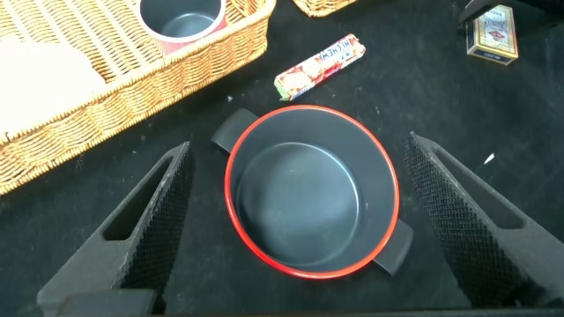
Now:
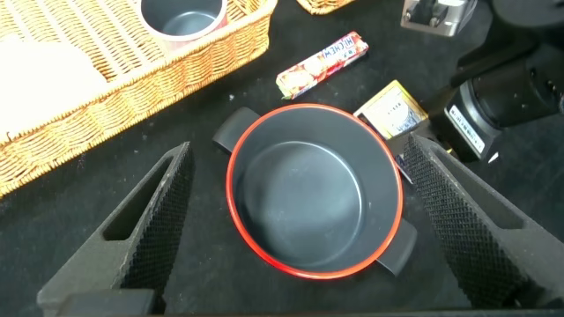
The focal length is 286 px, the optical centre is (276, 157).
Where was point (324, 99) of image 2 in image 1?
[322, 101]
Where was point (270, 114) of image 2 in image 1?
[268, 116]
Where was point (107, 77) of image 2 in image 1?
[105, 77]
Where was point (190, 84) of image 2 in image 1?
[189, 86]
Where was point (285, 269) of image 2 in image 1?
[283, 269]
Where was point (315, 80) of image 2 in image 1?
[312, 82]
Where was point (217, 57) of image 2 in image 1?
[215, 59]
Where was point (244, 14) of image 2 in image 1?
[243, 16]
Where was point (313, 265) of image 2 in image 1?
[310, 265]
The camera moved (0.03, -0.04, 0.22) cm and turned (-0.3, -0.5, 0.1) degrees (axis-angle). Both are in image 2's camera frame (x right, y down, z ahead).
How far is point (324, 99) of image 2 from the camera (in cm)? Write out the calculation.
In image 1: (322, 101)
Lens distortion: small
Without the rotation = (322, 101) rotated by (0.3, 0.5, -0.1) degrees = (325, 99)
Shift in x = 325 - 324 = 1 px, too small to triangulate
Depth by eye ~ 33.9 cm
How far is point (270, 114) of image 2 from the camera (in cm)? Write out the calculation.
In image 1: (268, 116)
Lens distortion: small
Without the rotation = (268, 116) rotated by (0.3, 0.5, -0.1) degrees = (270, 114)
Shift in x = 270 - 270 = 0 px, too small to triangulate
Depth by eye ~ 24.8 cm
